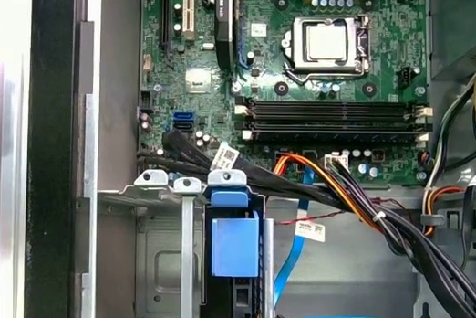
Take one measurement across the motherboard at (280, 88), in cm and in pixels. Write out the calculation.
Actual span ~ 24.1 cm
Opposite edges: (141, 88), (427, 88)
Span in the image = 427 - 141 = 286 px
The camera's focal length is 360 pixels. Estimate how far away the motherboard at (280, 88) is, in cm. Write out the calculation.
Depth = focal length * actual span / span in the image = 360 * 24.1 / 286 = 30.3 cm
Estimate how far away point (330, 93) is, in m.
0.304
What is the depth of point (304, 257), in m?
0.318
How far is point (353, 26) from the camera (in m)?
0.302
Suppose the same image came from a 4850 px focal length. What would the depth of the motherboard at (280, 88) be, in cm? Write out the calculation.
Depth = focal length * actual span / span in the image = 4850 * 24.1 / 286 = 408.7 cm
